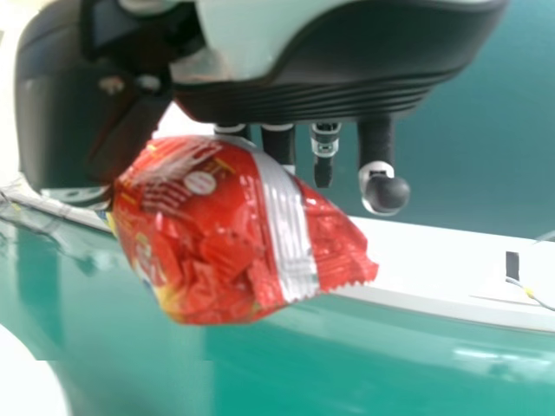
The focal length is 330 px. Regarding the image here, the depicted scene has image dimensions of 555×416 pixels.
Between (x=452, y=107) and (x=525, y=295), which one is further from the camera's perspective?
(x=452, y=107)

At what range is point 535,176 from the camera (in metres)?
0.366

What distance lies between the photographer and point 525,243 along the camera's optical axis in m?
0.358

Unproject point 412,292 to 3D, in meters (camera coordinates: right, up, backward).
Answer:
(0.134, -0.097, -0.356)

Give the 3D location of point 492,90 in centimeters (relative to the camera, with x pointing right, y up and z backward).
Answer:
(27.0, 16.2, -38.4)

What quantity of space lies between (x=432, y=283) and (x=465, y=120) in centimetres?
22.9

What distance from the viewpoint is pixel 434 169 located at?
43.3 cm

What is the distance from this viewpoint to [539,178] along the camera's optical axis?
362 mm

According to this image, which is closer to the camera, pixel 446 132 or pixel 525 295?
pixel 525 295

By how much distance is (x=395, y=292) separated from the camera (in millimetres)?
363

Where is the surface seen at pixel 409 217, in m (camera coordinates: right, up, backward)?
(0.164, -0.014, -0.452)

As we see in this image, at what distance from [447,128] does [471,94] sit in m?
0.060

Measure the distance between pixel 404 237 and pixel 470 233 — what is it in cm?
9.0

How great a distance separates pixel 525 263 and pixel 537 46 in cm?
29.7

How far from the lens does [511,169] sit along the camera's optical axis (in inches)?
15.05

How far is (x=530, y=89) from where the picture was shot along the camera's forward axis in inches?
14.10

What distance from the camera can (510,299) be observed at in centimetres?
30.9

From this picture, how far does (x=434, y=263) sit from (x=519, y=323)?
126mm

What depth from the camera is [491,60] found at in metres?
0.378

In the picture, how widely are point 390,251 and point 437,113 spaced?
20.5 centimetres
